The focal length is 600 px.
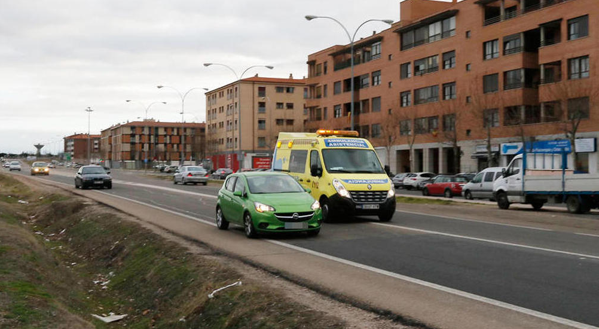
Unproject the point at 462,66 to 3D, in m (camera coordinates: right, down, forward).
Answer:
(14.79, -8.87, 54.55)

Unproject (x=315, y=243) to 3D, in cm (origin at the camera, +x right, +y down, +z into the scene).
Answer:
(33, 165, 1262)

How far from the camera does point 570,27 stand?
43.7m

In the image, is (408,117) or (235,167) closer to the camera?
(408,117)

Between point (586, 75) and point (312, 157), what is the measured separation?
32.4m

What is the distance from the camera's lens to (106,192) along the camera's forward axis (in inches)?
1334

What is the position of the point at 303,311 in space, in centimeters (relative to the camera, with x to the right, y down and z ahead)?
(4, 164, 674)

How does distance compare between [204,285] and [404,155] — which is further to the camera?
[404,155]

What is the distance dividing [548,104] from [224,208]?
3633cm

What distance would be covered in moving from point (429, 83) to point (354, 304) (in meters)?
54.5

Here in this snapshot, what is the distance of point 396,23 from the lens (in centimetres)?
6547

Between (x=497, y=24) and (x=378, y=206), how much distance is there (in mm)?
39447

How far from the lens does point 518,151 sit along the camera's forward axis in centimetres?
4648

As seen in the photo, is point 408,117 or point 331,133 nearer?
point 331,133

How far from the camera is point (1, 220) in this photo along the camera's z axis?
16.9 m

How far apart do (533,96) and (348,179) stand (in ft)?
119

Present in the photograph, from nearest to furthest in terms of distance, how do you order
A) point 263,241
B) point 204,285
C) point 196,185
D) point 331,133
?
point 204,285 → point 263,241 → point 331,133 → point 196,185

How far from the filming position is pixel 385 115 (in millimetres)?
67049

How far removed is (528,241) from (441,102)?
45.1 meters

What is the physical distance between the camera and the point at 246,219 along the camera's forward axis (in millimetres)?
13510

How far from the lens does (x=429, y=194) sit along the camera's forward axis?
3956cm

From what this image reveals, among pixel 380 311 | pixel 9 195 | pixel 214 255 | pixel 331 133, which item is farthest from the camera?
pixel 9 195

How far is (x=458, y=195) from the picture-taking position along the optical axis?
37244mm
